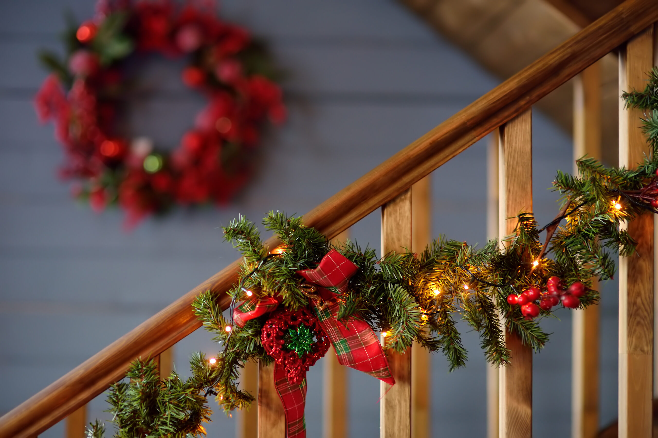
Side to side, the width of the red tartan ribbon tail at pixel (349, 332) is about 5.3 centimeters.
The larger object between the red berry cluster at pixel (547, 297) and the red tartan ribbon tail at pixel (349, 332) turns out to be the red tartan ribbon tail.
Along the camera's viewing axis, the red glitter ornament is 72.2 centimeters out.
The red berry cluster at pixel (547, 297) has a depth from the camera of 71.8 centimeters.
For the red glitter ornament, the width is 9.0 centimeters.
